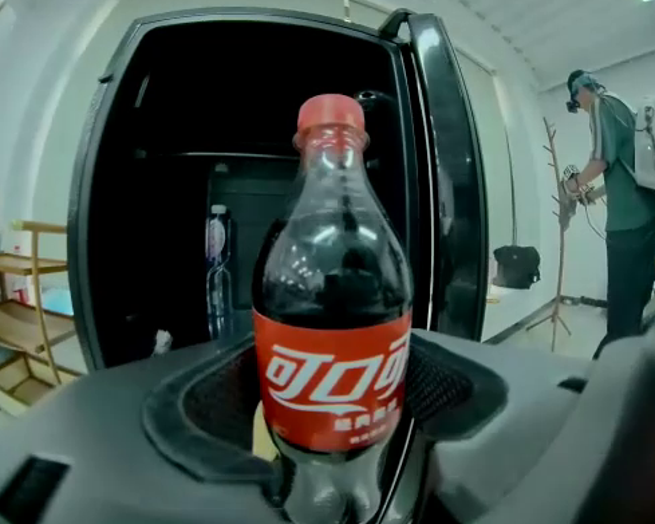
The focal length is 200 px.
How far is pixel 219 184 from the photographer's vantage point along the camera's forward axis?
42.1cm

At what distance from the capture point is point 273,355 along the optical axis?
0.219 ft

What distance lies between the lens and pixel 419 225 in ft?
0.602

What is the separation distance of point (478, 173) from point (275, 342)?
19.9cm

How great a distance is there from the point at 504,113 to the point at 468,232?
2626 mm

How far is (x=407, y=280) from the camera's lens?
71mm

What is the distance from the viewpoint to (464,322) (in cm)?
16.2

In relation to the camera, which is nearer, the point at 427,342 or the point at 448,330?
the point at 427,342

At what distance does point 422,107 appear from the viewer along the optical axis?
0.162 m

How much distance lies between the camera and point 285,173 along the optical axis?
0.469 meters

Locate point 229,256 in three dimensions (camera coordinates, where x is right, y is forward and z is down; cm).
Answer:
(-21.7, 42.6, -0.9)

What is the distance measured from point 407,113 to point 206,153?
260 mm

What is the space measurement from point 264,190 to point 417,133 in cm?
38.0

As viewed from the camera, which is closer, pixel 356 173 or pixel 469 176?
pixel 356 173

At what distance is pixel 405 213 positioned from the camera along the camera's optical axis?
18.9 cm

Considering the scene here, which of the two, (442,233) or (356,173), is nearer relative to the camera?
(356,173)

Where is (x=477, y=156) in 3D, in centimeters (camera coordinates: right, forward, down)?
(13.6, 14.1, -9.2)
